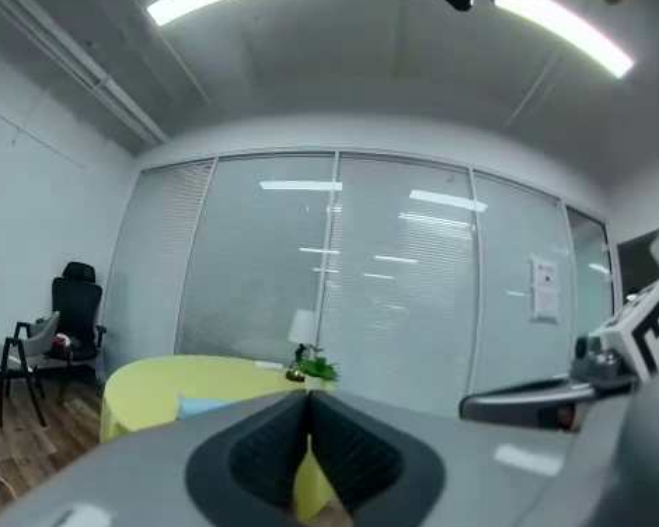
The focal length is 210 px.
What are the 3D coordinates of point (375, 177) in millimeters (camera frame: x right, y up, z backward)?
(354, 660, -1582)

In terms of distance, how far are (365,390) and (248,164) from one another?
6.439 feet

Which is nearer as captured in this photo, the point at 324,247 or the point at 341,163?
the point at 324,247

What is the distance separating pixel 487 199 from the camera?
4.950ft

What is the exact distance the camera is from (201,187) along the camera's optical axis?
1642 millimetres

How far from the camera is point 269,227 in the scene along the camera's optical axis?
1.51 meters

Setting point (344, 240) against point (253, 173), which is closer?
point (344, 240)

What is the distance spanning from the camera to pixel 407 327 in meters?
1.31

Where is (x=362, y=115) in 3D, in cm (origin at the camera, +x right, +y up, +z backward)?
(32.1, 133.2, -173.6)

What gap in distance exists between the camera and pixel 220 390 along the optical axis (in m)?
0.67

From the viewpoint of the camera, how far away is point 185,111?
192.6 cm

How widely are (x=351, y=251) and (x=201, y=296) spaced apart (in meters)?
1.15

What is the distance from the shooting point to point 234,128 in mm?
1782

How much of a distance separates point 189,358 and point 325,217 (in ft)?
4.18

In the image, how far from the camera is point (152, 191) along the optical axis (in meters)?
1.68

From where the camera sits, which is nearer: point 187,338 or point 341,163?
point 187,338

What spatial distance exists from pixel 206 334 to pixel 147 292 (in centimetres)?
73.1

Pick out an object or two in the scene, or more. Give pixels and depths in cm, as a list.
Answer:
- table (166, 377): 62.9 cm
